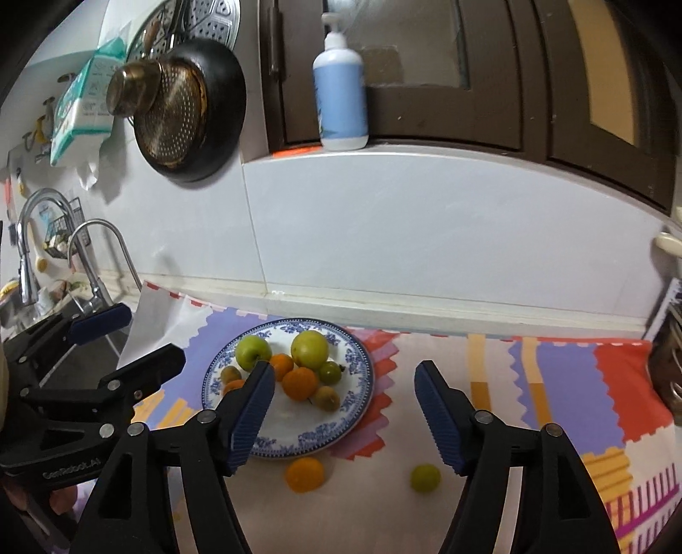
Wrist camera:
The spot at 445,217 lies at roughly 28 cm from the camera.
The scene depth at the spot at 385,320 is 36 cm.
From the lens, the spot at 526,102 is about 21 cm away.
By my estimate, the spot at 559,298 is 28 cm from the camera.
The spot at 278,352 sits 35 cm from the camera.
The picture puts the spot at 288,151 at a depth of 32 cm.
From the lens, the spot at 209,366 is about 32 cm away.
